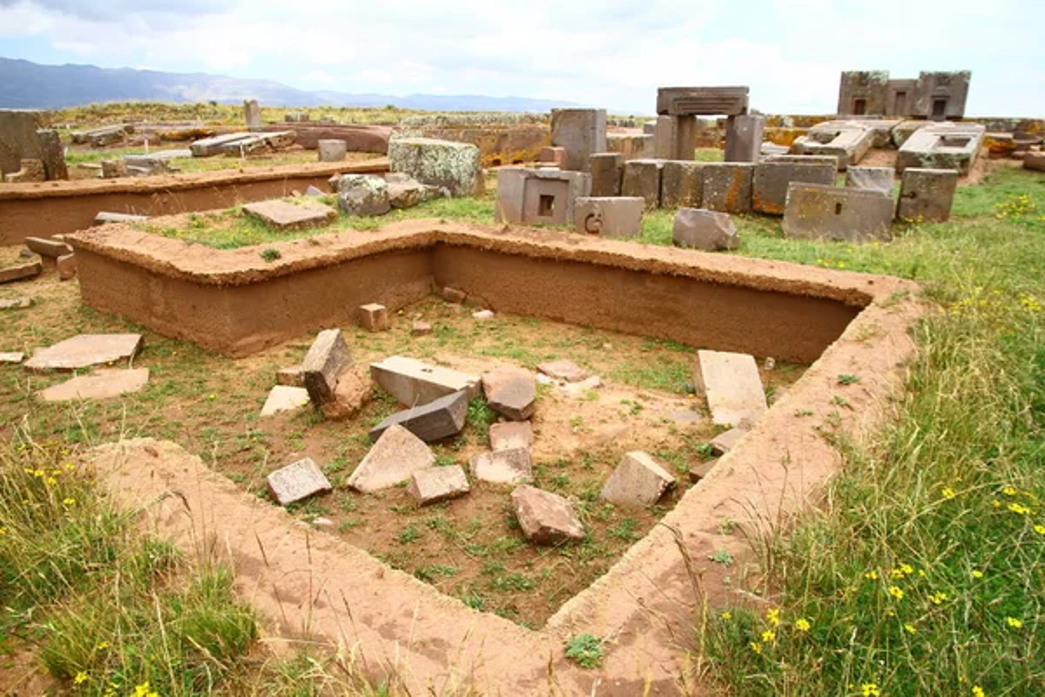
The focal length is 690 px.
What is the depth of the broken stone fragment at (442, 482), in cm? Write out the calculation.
Edges: (407, 491), (467, 477)
True size ≈ 34.8 cm
Size in the image = √((467 − 407)² + (491 − 477)²) = 62 px
Distance from the camera = focal length × true size / size in the image = 690 × 34.8 / 62 = 387.3 cm
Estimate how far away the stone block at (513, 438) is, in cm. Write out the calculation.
Edges: (488, 437), (533, 434)
True size ≈ 29.5 cm
Size in the image = √((533 − 488)² + (437 − 434)²) = 45 px
Distance from the camera = focal length × true size / size in the image = 690 × 29.5 / 45 = 452.3 cm
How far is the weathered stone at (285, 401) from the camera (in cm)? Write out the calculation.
Edges: (260, 411), (309, 399)
True size ≈ 36.9 cm
Size in the image = √((309 − 260)² + (411 − 399)²) = 50 px
Distance from the camera = focal length × true size / size in the image = 690 × 36.9 / 50 = 509.2 cm
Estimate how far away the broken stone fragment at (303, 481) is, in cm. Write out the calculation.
Edges: (270, 492), (323, 472)
True size ≈ 32.0 cm
Size in the image = √((323 − 270)² + (492 − 472)²) = 57 px
Distance from the camera = focal length × true size / size in the image = 690 × 32.0 / 57 = 387.4 cm
